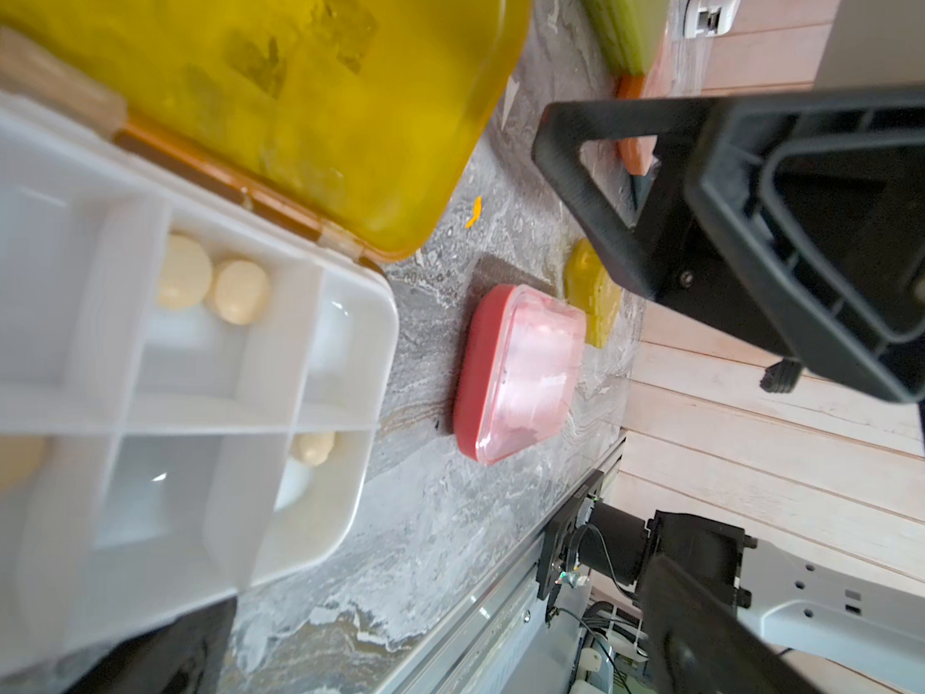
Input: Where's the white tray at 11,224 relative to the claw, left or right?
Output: I'd say left.
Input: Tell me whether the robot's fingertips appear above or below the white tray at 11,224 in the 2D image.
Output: The robot's fingertips appear below the white tray at 11,224 in the 2D image.
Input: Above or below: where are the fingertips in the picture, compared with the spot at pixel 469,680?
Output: In the picture, the fingertips are above the spot at pixel 469,680.
